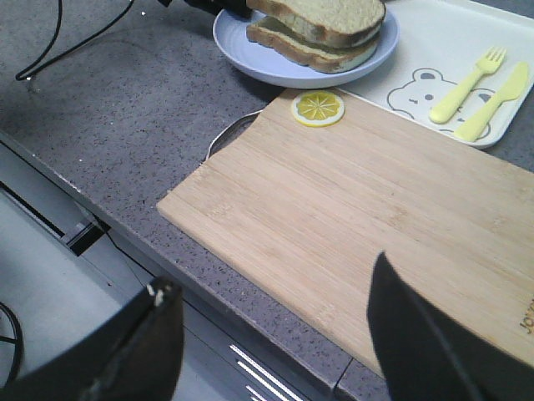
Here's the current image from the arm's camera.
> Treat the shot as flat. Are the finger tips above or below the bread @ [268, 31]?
below
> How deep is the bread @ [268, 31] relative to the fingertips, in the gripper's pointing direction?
~441 millimetres
